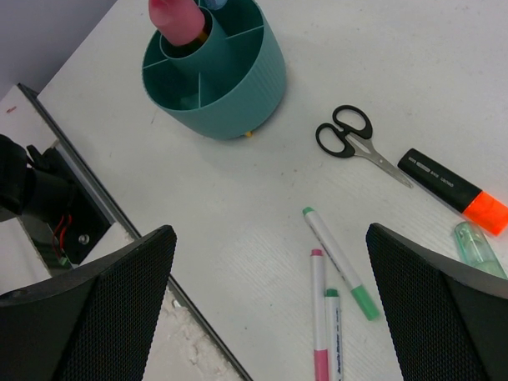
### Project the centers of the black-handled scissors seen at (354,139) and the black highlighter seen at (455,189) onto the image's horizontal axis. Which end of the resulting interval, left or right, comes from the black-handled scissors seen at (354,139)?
left

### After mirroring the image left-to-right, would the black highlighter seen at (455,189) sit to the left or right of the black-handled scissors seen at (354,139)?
left

